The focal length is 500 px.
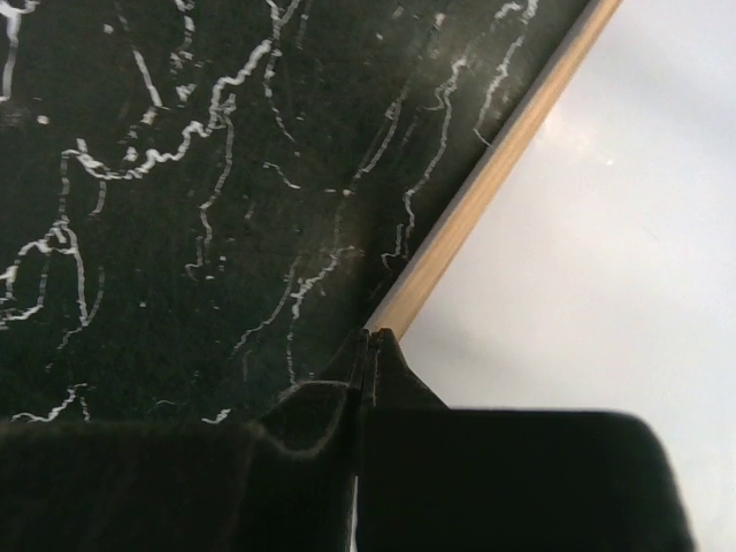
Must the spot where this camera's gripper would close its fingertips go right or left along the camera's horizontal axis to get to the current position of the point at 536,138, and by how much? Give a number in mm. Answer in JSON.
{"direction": "right", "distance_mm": 51}

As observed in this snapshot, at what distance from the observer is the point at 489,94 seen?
15.1 centimetres

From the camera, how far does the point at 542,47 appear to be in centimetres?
14.5

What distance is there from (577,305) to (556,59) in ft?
0.254

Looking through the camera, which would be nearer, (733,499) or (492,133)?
(492,133)

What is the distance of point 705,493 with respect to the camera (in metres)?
0.176

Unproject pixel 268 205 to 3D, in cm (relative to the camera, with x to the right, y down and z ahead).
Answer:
(-3.3, -2.4, 17.1)

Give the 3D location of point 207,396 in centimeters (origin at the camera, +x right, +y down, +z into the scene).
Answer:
(-6.2, 4.7, 19.7)

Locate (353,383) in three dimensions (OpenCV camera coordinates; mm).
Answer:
(-3, 21, 97)

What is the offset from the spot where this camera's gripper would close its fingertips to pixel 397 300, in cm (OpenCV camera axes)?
(0.9, -1.1, 1.6)

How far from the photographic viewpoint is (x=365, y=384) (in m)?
0.097

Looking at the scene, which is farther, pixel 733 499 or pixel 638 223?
pixel 733 499

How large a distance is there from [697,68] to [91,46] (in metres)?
0.186

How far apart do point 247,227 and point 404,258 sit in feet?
0.180

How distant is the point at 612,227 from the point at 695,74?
49mm

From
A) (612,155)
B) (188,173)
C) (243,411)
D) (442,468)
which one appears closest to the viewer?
(442,468)

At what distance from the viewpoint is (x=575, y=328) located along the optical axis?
16.5 centimetres

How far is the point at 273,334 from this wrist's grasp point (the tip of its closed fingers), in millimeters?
50

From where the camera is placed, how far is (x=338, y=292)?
0.177 metres

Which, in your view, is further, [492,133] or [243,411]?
[243,411]

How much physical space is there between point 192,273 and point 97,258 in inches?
1.42

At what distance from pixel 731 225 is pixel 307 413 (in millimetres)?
148

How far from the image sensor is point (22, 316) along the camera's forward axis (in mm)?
198

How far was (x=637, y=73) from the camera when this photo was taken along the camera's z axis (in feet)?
0.465

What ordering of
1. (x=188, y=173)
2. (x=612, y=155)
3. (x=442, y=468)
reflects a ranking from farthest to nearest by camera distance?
(x=188, y=173)
(x=612, y=155)
(x=442, y=468)

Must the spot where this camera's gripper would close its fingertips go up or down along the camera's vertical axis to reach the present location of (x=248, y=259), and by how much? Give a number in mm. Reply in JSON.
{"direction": "up", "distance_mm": 25}

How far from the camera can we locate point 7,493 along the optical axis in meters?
0.031
